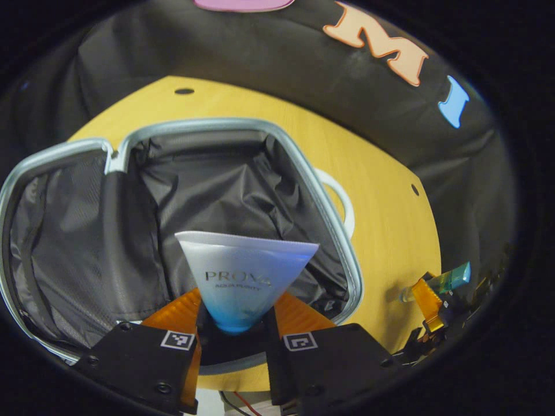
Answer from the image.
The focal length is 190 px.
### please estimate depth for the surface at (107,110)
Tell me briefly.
From the lens, the surface at (107,110) is about 225 mm away.

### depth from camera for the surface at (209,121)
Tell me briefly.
From the lens, the surface at (209,121) is about 208 mm away.

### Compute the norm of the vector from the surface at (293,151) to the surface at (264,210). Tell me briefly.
From the surface at (293,151) to the surface at (264,210) it is 100 mm.

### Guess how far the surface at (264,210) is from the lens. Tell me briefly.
The camera sees the surface at (264,210) at a depth of 245 mm.

